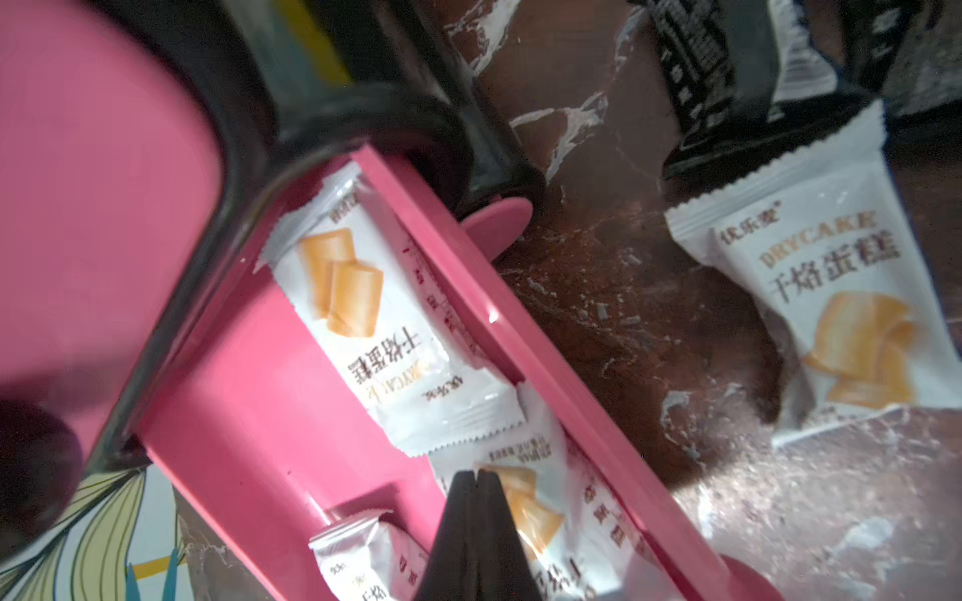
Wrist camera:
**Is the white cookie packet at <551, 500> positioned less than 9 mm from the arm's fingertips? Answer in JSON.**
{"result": false}

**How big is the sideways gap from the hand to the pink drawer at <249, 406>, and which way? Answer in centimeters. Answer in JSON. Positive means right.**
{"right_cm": -10.9}

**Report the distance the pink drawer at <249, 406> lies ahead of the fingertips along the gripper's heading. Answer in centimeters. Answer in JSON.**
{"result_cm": 6.1}

